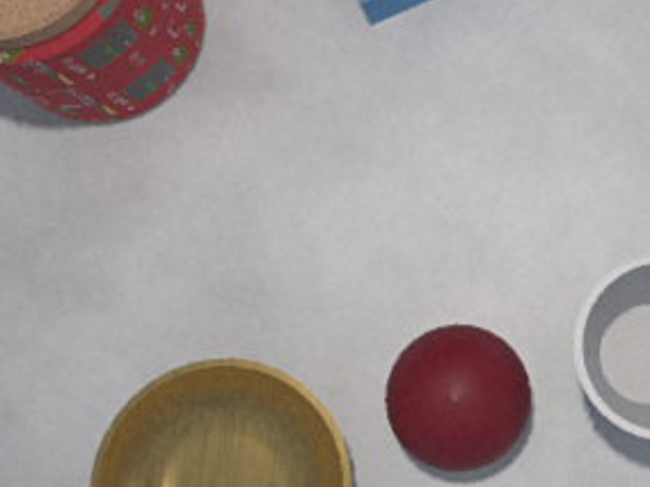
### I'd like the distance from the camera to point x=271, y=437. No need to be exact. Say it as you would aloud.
fifty-seven centimetres

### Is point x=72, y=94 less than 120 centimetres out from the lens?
yes

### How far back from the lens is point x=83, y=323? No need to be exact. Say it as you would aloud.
fifty-nine centimetres

